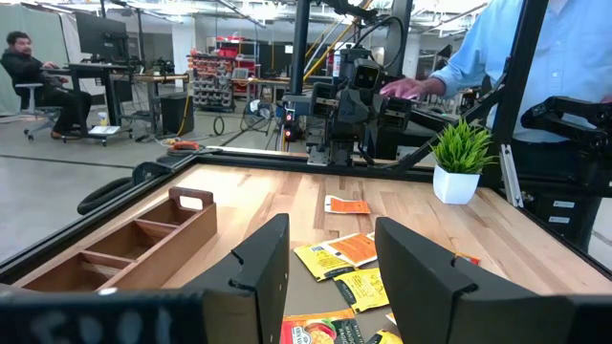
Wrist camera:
Input: How far to the side of the end effector does the orange packet near (338, 205) lie?
Output: right: 4.2cm
Input: For the fingertips to meet the thin yellow packet near (360, 286), what sideways, vertical and forward/back shift is required?
Output: right: 4.5cm, then down: 17.5cm, then forward: 18.1cm
Input: In the image from the wrist camera, what shift lines the gripper up on the wooden tray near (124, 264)?
Output: left: 19.2cm, then down: 13.0cm
Input: How far in front of the end effector tip, along its axis, is the orange packet near (338, 205)?
Output: 40.1cm
Input: How far forward along the approach axis does the wooden tray sit relative to the gripper's fingertips?
Output: 15.7cm
